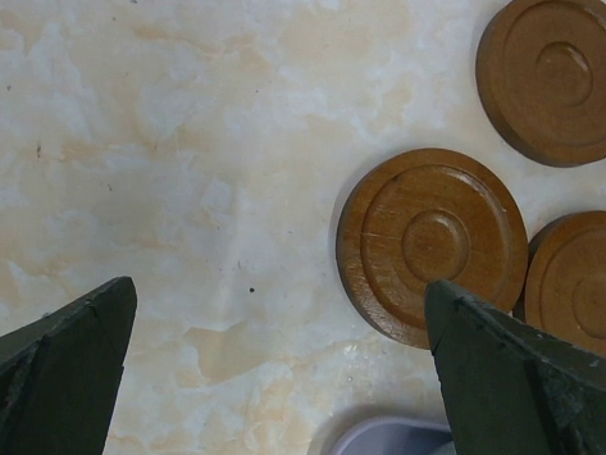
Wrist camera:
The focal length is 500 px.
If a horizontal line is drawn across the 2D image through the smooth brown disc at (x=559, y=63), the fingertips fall below it.
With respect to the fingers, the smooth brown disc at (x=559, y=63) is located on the right.
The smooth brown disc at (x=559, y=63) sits 11.8 inches from the camera.
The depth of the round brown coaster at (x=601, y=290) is 11.6 inches.
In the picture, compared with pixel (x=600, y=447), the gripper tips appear higher.
